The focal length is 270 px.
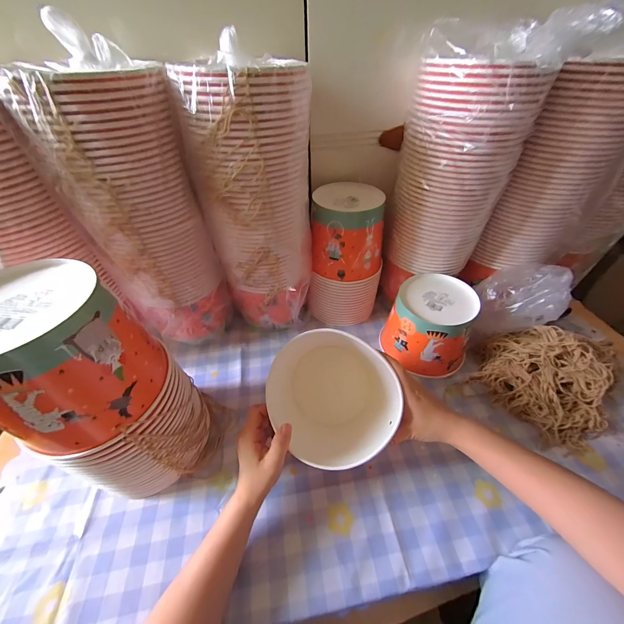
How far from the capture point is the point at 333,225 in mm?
455

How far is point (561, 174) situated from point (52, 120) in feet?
2.157

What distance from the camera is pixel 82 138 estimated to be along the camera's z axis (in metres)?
0.286

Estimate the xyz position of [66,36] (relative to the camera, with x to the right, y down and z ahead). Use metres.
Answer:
(-0.256, -0.287, 0.277)

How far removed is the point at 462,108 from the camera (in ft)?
1.099

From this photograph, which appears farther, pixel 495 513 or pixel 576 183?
pixel 576 183

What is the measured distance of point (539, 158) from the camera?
1.326ft

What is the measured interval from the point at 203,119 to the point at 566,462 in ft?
2.272

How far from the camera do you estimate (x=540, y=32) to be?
0.280 meters

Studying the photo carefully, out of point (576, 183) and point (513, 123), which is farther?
point (576, 183)

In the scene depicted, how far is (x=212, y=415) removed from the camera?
46.2 cm

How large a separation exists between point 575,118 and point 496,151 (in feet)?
0.384

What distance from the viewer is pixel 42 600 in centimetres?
30.8

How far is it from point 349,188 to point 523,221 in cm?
31.4

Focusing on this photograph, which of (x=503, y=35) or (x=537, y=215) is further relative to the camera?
(x=537, y=215)

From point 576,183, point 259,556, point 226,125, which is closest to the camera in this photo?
point 226,125

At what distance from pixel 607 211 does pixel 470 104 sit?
1.335ft

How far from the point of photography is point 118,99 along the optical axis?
0.933 feet

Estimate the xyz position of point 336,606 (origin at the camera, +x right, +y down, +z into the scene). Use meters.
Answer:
(0.028, 0.338, 0.304)

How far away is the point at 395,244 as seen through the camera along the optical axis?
0.518 metres

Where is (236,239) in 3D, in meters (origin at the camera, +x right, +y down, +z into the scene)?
(-0.117, -0.113, 0.413)

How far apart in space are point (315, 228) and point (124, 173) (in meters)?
0.284

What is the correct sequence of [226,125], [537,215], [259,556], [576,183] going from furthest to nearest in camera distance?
[537,215] → [576,183] → [259,556] → [226,125]
